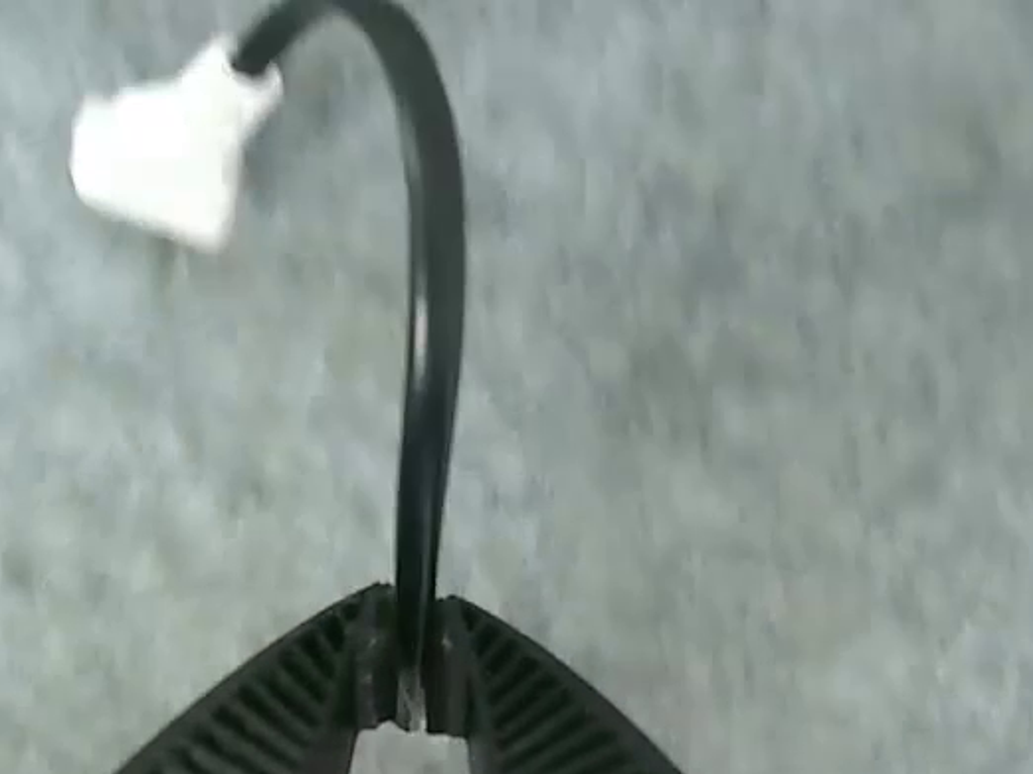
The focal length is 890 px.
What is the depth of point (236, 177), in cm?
15.5
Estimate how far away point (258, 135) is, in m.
0.153
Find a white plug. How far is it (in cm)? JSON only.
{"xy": [175, 157], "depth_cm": 14.9}
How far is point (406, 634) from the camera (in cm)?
12.1
